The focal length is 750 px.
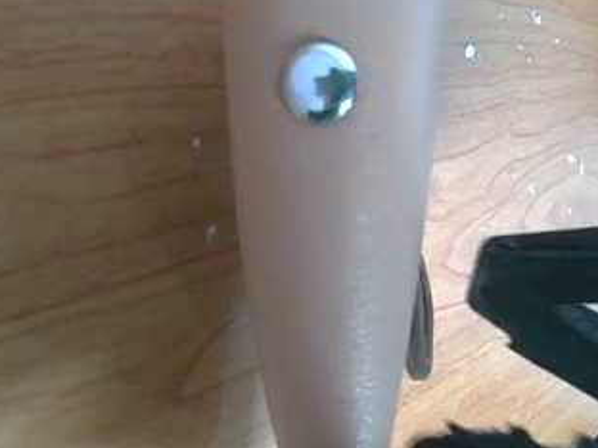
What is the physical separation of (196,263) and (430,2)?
75 millimetres

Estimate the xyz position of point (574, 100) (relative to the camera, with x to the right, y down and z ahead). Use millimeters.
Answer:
(94, -42, 254)

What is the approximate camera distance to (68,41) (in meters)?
0.10

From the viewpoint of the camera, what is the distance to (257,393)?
0.15m

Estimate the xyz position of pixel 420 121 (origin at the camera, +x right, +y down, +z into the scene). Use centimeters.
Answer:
(1.2, -1.0, 7.1)

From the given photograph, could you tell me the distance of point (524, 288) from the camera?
0.404 ft

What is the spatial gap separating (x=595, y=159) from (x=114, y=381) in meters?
0.22

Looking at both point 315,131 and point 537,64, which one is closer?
point 315,131

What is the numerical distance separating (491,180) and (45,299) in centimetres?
14.4

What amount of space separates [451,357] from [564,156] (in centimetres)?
8.7

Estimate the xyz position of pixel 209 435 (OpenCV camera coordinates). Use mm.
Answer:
(-17, 41, 143)

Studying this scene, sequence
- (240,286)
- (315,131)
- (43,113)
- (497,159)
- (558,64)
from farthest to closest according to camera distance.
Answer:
(558,64), (497,159), (240,286), (43,113), (315,131)

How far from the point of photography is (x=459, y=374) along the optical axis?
229mm

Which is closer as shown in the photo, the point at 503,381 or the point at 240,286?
the point at 240,286

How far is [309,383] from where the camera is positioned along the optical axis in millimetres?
70

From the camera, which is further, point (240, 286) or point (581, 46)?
point (581, 46)

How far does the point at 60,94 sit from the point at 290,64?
54 mm

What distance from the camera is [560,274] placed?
118 mm

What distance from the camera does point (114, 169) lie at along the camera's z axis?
0.378ft

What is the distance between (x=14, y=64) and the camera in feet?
0.33

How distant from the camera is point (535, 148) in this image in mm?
237

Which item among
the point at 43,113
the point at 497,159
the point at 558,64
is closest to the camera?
the point at 43,113
